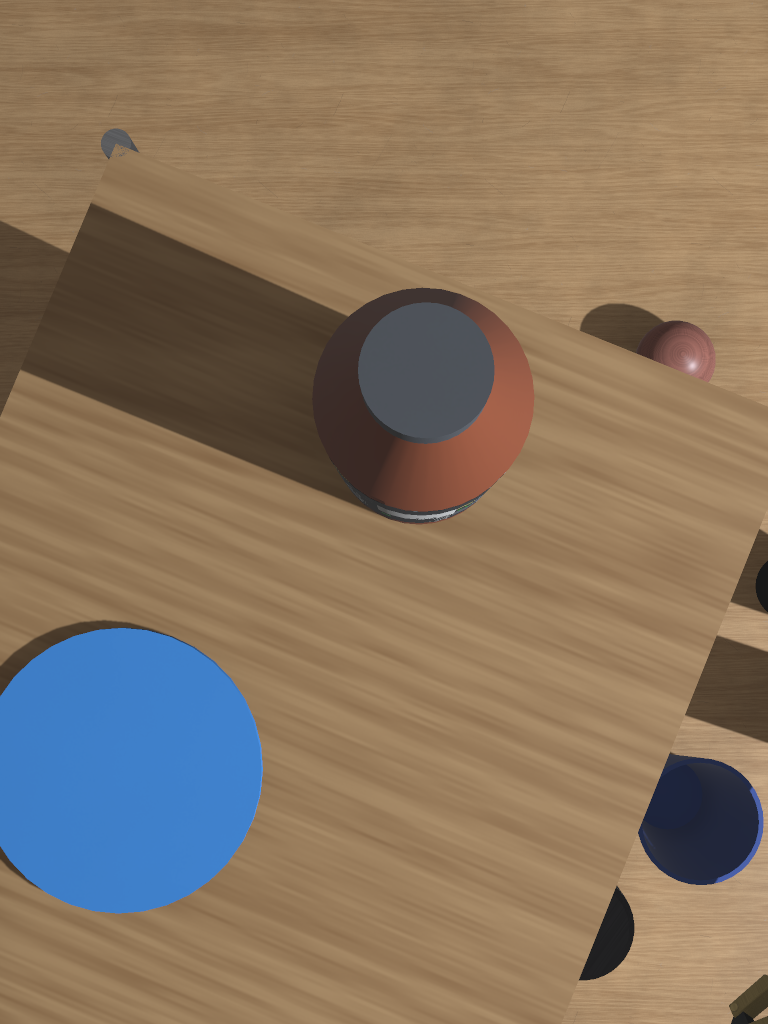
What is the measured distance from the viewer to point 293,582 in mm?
460

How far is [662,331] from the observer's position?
961mm

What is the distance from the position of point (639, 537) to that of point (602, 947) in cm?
48.9

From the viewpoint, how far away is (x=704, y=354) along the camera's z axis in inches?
37.58

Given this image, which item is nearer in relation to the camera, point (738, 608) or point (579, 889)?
point (579, 889)

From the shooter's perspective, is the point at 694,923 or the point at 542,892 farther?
the point at 694,923

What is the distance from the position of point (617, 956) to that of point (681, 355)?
0.397 m

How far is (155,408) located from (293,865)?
0.158 meters

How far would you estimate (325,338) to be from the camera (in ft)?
1.521

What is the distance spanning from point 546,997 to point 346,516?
17.0cm

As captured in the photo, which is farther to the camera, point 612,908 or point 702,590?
point 612,908

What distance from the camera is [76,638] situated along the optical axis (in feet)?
1.496

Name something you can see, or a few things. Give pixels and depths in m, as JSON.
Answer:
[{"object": "coaster", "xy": [125, 770], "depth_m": 0.454}, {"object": "bottle", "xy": [422, 403], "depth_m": 0.305}]

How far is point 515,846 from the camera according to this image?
1.493 feet

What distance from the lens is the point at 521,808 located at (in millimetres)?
456

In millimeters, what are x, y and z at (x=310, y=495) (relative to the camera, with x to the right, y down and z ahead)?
(-24, -5, 461)

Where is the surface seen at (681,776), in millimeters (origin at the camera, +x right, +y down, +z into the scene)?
(212, 188, 988)

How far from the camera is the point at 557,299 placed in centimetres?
100.9
